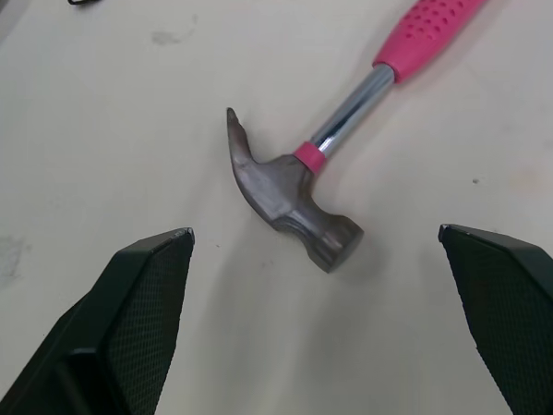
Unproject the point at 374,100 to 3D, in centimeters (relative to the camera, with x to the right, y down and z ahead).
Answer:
(3.9, -4.3, 14.4)

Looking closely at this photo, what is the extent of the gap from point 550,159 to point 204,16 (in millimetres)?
179

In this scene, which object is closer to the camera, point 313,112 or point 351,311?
point 351,311

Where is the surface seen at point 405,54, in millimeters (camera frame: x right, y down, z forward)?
(51, -61, 142)

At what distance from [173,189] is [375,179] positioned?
0.087 metres

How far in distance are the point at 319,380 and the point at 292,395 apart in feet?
0.035

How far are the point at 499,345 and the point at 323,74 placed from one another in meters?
0.132

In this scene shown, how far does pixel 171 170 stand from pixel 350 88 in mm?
89

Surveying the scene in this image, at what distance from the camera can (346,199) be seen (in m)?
0.143

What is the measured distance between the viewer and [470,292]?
0.285 feet

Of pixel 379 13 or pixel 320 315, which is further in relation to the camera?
pixel 379 13

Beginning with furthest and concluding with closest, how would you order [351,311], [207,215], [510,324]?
[207,215]
[351,311]
[510,324]

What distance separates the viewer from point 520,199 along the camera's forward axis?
0.128 meters

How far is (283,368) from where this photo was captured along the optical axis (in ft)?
0.417

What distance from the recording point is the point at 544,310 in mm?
62

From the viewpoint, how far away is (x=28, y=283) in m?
0.168

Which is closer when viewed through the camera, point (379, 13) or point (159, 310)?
point (159, 310)

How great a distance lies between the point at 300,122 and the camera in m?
0.161

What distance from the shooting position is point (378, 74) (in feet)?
0.470

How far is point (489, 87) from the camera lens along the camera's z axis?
0.146 metres

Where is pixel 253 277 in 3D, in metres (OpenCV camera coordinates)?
(-0.009, 0.027, 0.141)

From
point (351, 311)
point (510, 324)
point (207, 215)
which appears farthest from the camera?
point (207, 215)

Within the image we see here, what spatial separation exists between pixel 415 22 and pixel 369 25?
0.032m
